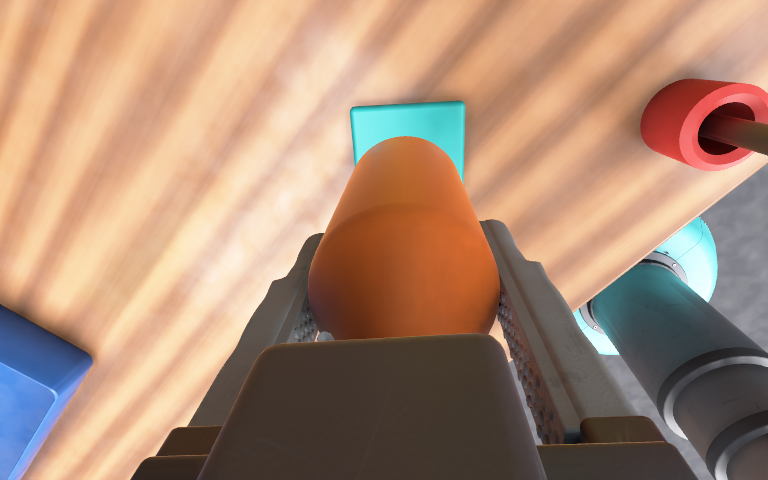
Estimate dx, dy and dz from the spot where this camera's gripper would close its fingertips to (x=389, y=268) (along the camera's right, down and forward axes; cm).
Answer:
(-0.8, 0.5, -6.9)

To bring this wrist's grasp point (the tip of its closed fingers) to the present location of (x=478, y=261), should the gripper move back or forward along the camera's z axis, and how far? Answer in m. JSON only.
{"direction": "back", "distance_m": 0.060}

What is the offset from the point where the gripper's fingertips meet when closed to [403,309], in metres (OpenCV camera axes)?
(-0.004, 0.014, -0.076)

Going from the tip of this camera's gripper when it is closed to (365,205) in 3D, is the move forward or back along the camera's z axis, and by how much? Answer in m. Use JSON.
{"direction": "back", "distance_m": 0.051}

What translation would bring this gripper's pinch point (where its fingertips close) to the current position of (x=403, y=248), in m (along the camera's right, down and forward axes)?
(-0.004, 0.000, -0.067)

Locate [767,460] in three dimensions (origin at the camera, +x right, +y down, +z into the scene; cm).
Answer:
(40.2, 23.1, 41.7)

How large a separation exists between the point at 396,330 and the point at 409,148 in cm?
10.7

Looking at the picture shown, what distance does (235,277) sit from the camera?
0.392 m

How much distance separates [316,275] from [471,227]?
0.047 metres

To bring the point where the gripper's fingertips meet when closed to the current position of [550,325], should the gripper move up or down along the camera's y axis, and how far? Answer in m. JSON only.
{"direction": "down", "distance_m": 0.019}

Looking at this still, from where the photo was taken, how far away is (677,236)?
2.319 feet

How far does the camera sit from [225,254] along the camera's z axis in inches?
15.02

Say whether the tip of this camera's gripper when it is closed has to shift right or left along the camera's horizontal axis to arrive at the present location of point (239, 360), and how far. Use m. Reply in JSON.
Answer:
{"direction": "left", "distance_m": 0.044}

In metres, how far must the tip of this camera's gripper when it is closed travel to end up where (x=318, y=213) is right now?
0.202

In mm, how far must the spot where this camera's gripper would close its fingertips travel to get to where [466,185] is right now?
186

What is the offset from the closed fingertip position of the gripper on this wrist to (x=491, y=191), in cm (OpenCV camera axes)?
(8.3, -4.3, 17.0)

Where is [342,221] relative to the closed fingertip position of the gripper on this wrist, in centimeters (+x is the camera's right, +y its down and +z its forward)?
(-2.1, -0.7, -5.2)

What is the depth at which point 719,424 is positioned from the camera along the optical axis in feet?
1.518

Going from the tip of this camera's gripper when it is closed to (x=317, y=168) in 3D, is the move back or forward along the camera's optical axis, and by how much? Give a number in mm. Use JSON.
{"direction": "forward", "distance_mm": 171}

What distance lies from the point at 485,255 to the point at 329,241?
0.044 meters
